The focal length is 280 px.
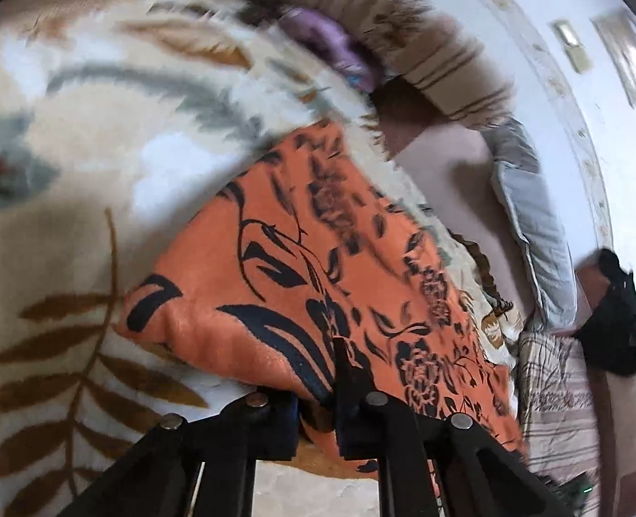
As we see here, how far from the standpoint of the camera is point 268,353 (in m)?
0.085

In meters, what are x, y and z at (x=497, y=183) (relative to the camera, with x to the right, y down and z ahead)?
(0.340, -0.146, 0.434)

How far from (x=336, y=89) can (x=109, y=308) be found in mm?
439

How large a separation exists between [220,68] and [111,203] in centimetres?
20.0

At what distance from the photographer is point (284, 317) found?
103mm

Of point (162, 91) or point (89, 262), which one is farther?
point (162, 91)

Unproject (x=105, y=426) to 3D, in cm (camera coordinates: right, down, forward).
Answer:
(-8.3, 6.4, 6.9)

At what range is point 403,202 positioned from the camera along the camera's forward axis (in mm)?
420

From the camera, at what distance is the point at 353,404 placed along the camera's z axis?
0.265 ft

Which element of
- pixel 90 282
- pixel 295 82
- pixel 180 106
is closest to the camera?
pixel 90 282

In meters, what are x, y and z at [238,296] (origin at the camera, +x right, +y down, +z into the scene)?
(-0.028, 0.013, 0.096)

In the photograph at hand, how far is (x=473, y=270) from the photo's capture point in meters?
0.539

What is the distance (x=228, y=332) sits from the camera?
0.083 m

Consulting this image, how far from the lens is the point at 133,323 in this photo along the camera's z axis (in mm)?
72

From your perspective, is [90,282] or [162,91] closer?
[90,282]

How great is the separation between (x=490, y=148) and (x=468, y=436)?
665mm

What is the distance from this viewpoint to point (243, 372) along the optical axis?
83 mm

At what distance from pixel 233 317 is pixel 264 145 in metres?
0.184

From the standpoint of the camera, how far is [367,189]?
272 mm

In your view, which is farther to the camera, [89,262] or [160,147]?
[160,147]

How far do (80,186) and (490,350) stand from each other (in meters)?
0.685

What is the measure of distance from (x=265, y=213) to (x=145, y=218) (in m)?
0.065

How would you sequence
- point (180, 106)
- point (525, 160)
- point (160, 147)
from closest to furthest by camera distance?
1. point (160, 147)
2. point (180, 106)
3. point (525, 160)
